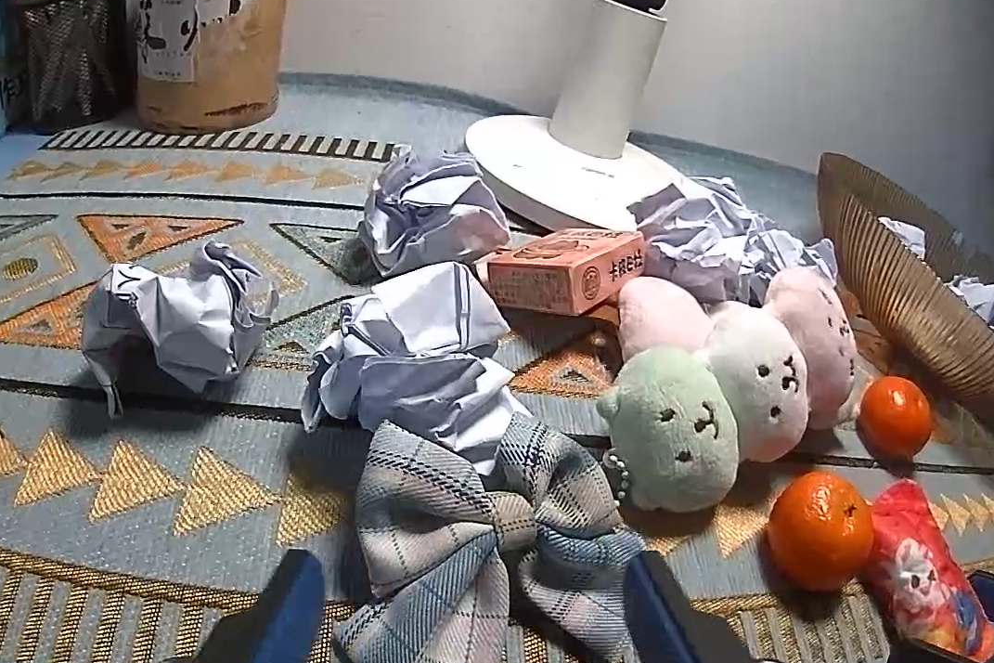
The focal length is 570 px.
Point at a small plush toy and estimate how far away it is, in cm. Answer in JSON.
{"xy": [667, 415], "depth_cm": 15.4}
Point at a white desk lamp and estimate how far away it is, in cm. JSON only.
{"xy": [559, 172], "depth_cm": 29.3}
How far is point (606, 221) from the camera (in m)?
0.262
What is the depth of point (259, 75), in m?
0.284
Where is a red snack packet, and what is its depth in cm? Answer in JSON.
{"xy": [920, 591], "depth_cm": 14.4}
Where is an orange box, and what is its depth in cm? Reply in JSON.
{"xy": [564, 272], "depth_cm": 19.2}
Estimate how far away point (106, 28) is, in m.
0.251
